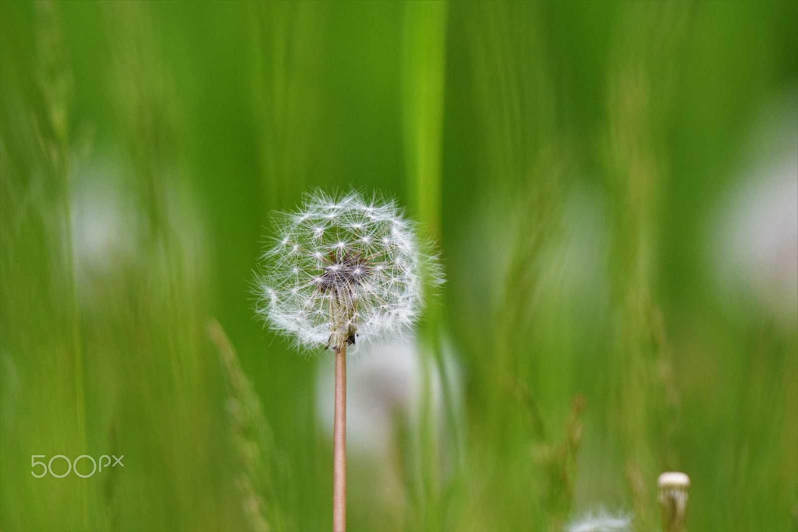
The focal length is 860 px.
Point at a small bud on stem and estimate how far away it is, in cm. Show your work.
Position in the image: (674, 500)
Opposite edges: (673, 471), (674, 531)
Apparent span = √((674 − 673)² + (531 − 471)²) = 60 px
Physical span ≈ 1.4 cm
Distance = focal length × physical span ÷ apparent span = 860 × 1.4 ÷ 60 = 20.1 cm
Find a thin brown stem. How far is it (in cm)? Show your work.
Position in the image: (339, 442)
Opposite edges: (339, 530), (341, 342)
Apparent span = √((341 − 339)² + (530 − 342)²) = 188 px
Physical span ≈ 3.9 cm
Distance = focal length × physical span ÷ apparent span = 860 × 3.9 ÷ 188 = 17.8 cm
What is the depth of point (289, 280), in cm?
23.7
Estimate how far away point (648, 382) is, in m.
0.297
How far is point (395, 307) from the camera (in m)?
0.242
